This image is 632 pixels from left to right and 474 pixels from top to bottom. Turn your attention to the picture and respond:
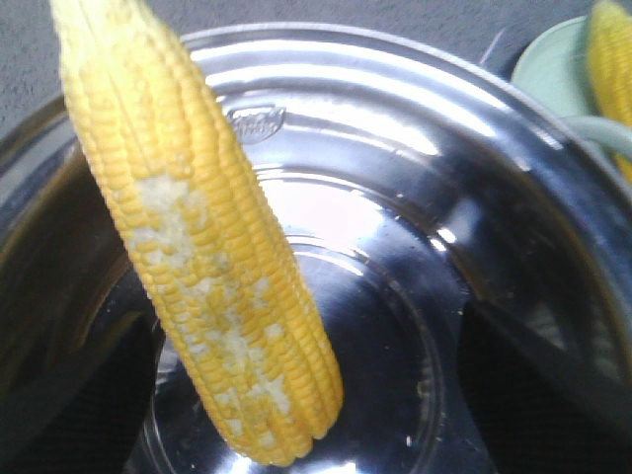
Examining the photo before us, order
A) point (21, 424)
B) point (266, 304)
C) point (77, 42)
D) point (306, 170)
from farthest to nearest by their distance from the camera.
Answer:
point (306, 170)
point (266, 304)
point (77, 42)
point (21, 424)

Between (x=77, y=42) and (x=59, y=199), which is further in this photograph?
(x=59, y=199)

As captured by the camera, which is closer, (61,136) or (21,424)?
(21,424)

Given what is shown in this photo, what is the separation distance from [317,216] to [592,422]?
18.5cm

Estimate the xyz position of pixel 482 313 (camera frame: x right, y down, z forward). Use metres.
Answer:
(0.039, 0.021, 0.109)

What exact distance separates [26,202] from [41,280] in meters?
0.031

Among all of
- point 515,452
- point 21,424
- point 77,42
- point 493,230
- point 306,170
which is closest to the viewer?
point 21,424

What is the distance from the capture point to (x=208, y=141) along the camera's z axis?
15.1 cm

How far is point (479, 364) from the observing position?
0.110 m

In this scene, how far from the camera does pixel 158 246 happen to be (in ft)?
0.502

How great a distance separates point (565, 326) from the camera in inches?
7.21

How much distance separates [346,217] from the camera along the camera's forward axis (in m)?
0.247

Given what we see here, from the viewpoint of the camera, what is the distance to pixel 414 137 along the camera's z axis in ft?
0.673

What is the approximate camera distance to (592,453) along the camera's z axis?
0.070m

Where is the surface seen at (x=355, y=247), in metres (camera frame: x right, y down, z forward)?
(0.025, 0.015, 0.251)

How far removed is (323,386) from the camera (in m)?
0.180

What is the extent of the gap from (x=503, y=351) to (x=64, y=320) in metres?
0.165

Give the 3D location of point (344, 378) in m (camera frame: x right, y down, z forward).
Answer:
(0.018, 0.077, 0.236)

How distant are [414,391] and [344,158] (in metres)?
0.116

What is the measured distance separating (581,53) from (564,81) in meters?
0.021

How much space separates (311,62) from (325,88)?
0.039 ft

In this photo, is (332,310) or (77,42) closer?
(77,42)

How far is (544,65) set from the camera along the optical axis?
35.4 cm
